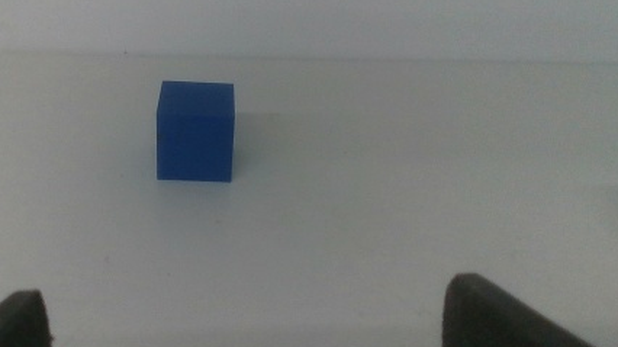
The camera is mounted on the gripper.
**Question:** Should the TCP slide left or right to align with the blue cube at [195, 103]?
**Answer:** left

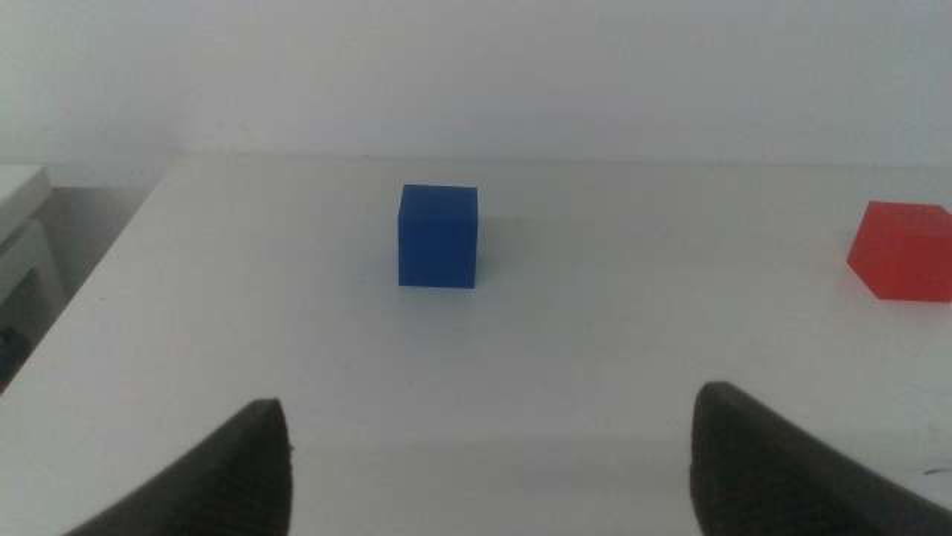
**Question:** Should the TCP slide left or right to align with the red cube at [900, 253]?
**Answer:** right

